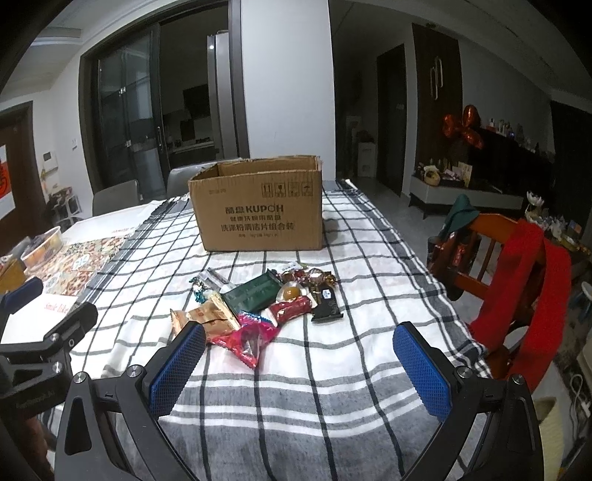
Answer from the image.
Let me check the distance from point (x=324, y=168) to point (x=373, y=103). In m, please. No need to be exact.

Close to 2.48 m.

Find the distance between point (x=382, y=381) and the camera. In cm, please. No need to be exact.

20 cm, roughly.

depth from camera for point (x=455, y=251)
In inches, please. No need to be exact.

It's 19 in away.

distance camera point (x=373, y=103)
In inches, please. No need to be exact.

Approximately 115 in.

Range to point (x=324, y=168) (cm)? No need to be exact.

152 cm, roughly.

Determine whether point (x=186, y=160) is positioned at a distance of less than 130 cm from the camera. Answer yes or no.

No

